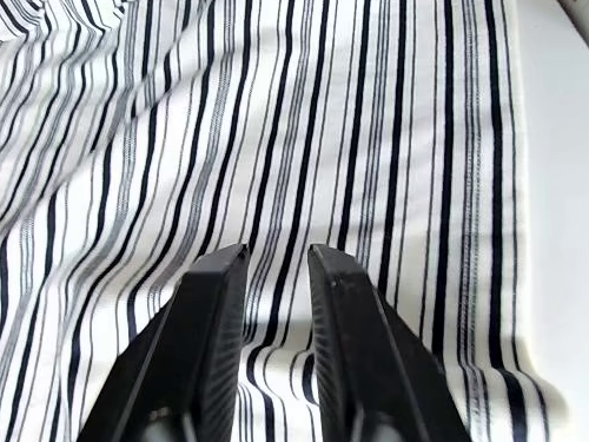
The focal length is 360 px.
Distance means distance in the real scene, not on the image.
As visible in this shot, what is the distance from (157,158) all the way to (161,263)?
5.8 centimetres

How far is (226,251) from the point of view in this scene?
8.8cm

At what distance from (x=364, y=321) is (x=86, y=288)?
0.520 feet

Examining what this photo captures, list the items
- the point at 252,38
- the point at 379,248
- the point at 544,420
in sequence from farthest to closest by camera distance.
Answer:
1. the point at 252,38
2. the point at 379,248
3. the point at 544,420

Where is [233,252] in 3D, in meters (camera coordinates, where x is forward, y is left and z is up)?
(0.086, 0.015, -0.008)

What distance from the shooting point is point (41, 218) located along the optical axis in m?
0.192

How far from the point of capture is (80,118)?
0.220 meters

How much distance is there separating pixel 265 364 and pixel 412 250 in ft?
0.239

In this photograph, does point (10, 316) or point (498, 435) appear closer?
point (498, 435)

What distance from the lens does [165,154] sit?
7.44 inches

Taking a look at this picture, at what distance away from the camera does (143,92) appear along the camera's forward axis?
20.9cm

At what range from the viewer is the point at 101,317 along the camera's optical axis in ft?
0.531

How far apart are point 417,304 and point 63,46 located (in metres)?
0.276

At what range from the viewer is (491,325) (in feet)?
0.405

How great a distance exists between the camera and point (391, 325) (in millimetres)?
63

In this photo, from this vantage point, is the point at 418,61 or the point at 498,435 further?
the point at 418,61

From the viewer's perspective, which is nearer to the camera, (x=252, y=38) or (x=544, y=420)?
(x=544, y=420)

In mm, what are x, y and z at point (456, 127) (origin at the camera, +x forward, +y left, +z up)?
(158, -70, 40)

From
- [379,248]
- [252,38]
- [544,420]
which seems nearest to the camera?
[544,420]

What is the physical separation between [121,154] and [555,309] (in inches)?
8.10

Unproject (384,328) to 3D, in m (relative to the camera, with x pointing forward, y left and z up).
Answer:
(0.062, -0.016, -0.019)

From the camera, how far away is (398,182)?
0.155m
